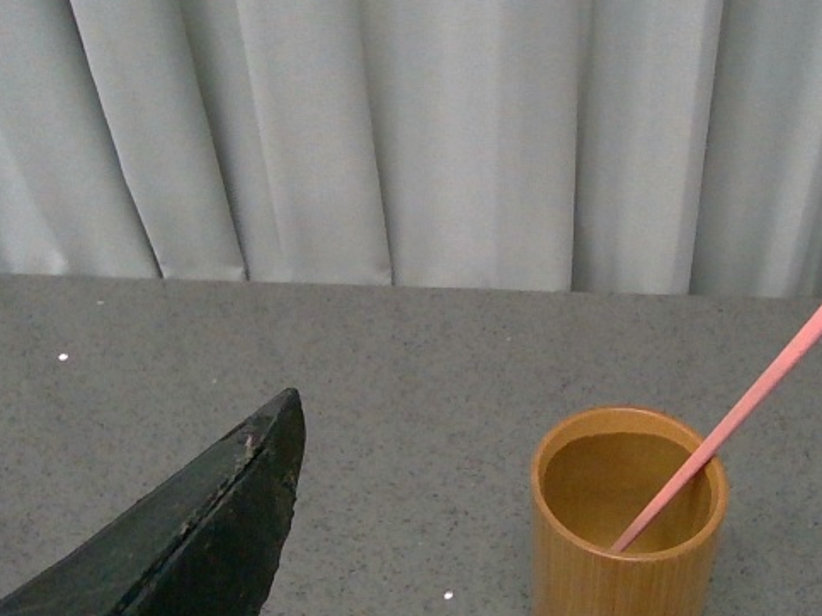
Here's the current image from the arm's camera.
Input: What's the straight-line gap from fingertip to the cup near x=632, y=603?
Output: Roughly 0.210 meters.
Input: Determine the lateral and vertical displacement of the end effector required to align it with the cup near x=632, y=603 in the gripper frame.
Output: 0.040 meters to the right / 0.187 meters down.
